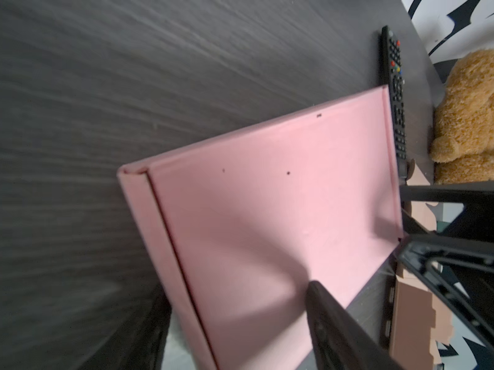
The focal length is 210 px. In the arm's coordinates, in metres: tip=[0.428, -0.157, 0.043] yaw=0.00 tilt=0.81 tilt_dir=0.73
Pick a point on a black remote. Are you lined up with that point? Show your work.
Black remote: at (391, 44)
Where the gripper would land if lowered vertically: (235, 296)
Offset right in the picture ≈ 0.246 m
Offset up in the picture ≈ 0.209 m
Picture right, in the arm's axes = (cos(yaw), sin(yaw)) = (cos(0.00), sin(0.00)) = (1.000, 0.000)
Picture up, in the arm's axes = (-sin(yaw), cos(yaw)) = (0.000, 1.000)
Move = offset right × picture right + offset up × picture up = 0.246 × (1.000, 0.000) + 0.209 × (0.000, 1.000) = (0.246, 0.209) m
Target = tip + move = (0.428, -0.157) + (0.246, 0.209) = (0.674, 0.052) m
Length of the move = √(0.246² + 0.209²) = 0.323 m
Lined up (within 0.02 m)? 0.323 ≥ 0.02, so no
